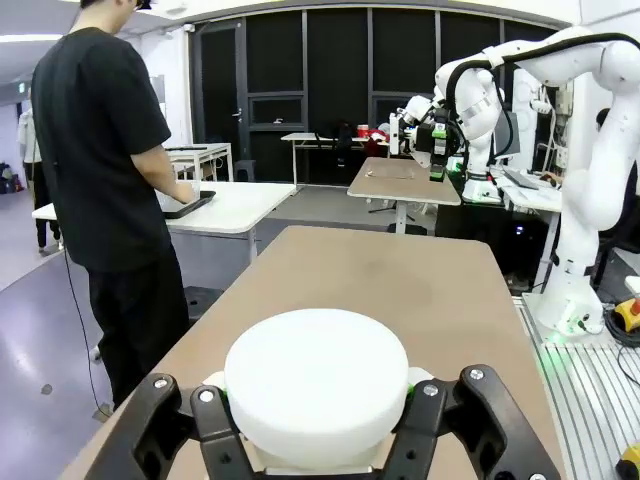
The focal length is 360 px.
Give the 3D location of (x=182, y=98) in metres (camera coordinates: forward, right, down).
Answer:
(4.786, -2.015, -2.188)

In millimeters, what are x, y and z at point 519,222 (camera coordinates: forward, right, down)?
(2482, 1535, -186)

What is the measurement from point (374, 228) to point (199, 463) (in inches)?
121.35

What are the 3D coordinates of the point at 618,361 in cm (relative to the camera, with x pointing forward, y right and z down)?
(63.3, 73.1, 28.0)

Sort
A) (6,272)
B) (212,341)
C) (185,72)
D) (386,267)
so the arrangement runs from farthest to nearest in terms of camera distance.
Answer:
1. (185,72)
2. (6,272)
3. (386,267)
4. (212,341)

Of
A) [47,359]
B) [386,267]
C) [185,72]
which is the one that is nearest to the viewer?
[386,267]

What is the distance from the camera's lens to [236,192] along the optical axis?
1.46 meters

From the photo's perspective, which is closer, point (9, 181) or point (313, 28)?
point (313, 28)

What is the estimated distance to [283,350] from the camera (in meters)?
0.10

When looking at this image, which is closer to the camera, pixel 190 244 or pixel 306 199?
pixel 190 244

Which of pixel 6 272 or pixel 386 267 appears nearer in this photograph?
pixel 386 267

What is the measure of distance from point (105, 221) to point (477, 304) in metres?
0.91

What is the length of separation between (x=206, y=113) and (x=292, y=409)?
18.004 ft

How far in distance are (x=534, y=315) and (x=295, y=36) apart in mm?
4542

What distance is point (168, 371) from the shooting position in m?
0.50

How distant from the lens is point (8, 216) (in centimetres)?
403.8

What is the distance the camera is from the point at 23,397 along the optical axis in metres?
1.28

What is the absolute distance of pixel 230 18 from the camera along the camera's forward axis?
14.022 feet

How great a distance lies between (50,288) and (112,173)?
7.600 ft

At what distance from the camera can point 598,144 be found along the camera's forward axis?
1.967ft

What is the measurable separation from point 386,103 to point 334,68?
80.6 centimetres

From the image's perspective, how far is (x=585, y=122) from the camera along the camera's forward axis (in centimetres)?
305.5

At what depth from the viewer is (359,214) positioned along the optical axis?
3.74 meters
